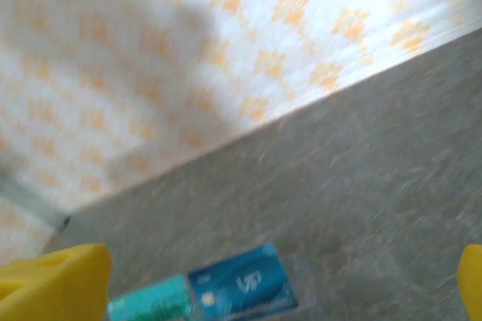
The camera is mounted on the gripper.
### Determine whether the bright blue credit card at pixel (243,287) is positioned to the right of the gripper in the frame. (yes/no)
no

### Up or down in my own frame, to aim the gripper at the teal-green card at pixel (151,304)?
down

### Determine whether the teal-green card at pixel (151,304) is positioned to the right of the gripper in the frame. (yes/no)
no

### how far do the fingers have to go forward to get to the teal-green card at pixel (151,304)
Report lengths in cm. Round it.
14 cm

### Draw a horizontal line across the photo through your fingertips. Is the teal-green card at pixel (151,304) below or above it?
below

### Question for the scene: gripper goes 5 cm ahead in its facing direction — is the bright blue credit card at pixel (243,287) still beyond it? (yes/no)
yes

